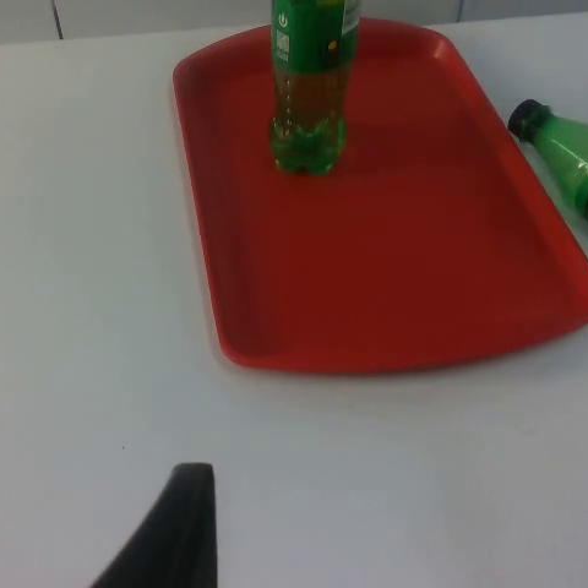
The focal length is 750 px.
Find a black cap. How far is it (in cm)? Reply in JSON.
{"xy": [531, 113], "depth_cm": 57.4}
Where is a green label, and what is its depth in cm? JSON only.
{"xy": [312, 31], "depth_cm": 48.8}
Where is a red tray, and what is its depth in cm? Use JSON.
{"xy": [430, 254], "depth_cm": 53.3}
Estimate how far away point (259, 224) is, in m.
0.555
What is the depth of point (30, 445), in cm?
44.3
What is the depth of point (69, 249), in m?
0.545
